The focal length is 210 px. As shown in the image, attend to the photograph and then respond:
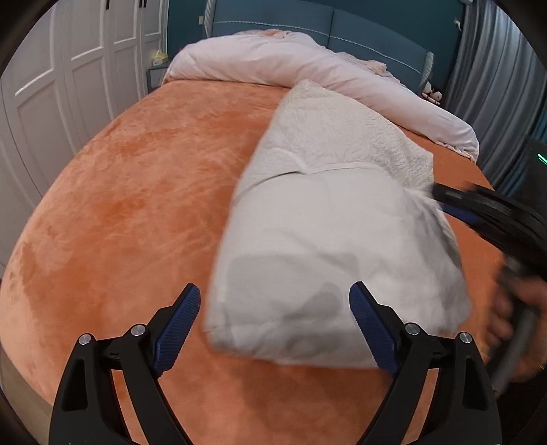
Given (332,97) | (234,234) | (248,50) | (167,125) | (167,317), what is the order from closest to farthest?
1. (167,317)
2. (234,234)
3. (332,97)
4. (167,125)
5. (248,50)

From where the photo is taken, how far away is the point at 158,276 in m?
0.218

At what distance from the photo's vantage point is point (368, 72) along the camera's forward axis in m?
0.661

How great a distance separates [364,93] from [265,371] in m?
0.926

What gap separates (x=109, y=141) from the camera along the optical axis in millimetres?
365

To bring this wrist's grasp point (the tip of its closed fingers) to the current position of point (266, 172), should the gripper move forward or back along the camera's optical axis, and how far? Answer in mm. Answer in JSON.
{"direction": "forward", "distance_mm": 61}

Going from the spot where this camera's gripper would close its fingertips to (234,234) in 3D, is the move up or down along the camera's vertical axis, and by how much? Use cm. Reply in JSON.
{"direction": "up", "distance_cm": 3.1}

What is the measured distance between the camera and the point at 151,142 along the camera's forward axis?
37.8 centimetres

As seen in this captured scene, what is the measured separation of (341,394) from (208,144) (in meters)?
0.466

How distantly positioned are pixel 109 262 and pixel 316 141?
29.1 cm

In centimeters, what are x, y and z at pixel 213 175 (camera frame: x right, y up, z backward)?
(-10.3, 9.1, -33.9)

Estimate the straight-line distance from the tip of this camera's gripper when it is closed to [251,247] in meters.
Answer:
0.036

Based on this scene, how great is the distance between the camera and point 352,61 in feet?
3.287

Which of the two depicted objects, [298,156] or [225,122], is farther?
[225,122]

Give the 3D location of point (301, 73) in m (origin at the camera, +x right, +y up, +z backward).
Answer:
(0.105, 0.622, -0.671)

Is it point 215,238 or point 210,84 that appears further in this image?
point 210,84

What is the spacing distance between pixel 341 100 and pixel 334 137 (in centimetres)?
8.1

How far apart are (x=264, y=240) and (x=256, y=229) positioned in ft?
0.040

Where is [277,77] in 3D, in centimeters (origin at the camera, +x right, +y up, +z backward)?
(1.0, 61.9, -70.0)

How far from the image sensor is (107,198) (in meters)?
0.270

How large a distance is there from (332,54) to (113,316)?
108.1 cm

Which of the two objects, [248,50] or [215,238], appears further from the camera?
[248,50]

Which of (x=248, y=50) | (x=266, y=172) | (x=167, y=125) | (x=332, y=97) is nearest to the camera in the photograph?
(x=266, y=172)

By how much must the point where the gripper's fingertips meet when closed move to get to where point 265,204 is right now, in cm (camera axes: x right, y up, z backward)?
(-0.8, 5.5, -4.1)

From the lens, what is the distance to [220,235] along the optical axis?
0.270 meters

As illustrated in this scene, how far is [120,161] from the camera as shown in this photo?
0.328 m

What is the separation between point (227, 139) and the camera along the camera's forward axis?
0.415 m
